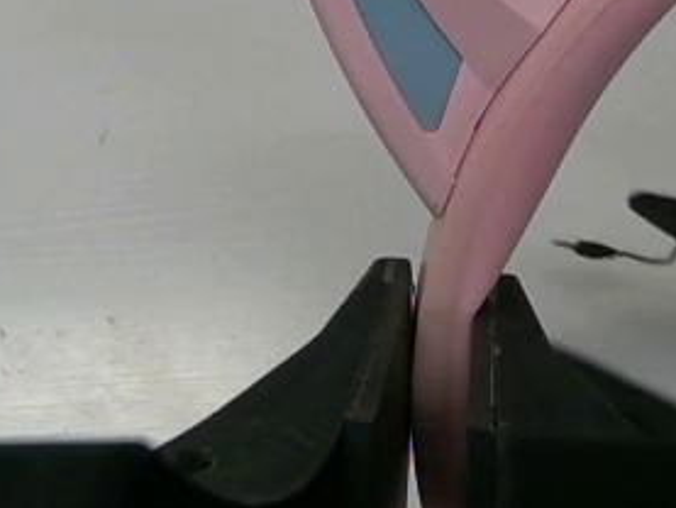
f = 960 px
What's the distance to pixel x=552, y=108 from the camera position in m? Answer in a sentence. In camera coordinates, pixel x=552, y=108 has a depth of 0.112 m.
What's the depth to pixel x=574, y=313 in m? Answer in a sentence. Pixel x=574, y=313 sits 0.524 m from the camera.
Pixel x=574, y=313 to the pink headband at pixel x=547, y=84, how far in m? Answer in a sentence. Measured point to point, pixel x=574, y=313 and the pink headband at pixel x=547, y=84 are 0.431 m apart.
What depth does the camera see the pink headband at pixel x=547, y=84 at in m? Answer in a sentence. In this image, the depth of the pink headband at pixel x=547, y=84 is roughly 0.110 m.
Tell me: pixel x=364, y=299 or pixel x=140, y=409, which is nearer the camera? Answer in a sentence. Between pixel x=364, y=299 and pixel x=140, y=409, the lens is nearest to pixel x=364, y=299.
